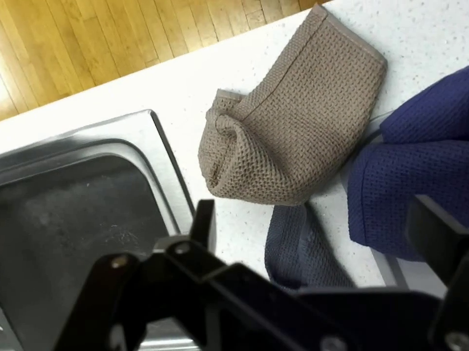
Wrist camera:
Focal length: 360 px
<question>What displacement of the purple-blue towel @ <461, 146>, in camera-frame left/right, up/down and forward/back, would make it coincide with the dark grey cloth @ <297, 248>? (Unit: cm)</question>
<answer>10.5 centimeters to the left, 10.6 centimeters down, 12.8 centimeters forward.</answer>
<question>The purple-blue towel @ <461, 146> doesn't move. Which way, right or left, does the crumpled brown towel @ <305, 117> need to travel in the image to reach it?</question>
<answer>Right.</answer>
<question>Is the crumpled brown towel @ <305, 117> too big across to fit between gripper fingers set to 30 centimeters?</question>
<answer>Nope.</answer>
